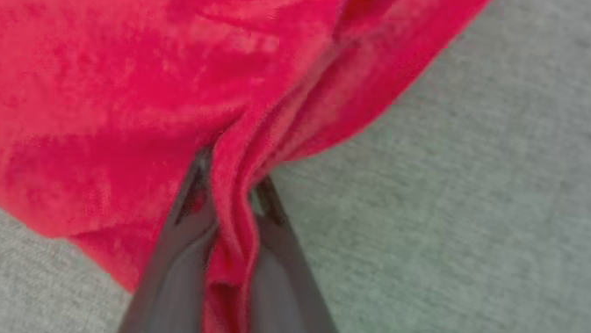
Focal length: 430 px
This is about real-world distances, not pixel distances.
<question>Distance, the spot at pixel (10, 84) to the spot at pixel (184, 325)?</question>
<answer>8 cm.</answer>
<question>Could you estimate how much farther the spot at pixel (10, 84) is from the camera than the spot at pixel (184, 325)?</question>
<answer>4 cm.</answer>
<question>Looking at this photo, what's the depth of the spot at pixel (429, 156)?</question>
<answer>11 cm.</answer>
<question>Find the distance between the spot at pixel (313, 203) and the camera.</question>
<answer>11 cm.</answer>
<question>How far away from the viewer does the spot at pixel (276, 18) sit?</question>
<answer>10 cm.</answer>
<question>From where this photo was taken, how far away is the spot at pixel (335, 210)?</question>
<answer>11 cm.</answer>
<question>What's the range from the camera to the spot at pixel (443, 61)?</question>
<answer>11 cm.</answer>
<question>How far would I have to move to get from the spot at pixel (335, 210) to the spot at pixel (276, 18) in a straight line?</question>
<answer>5 cm.</answer>
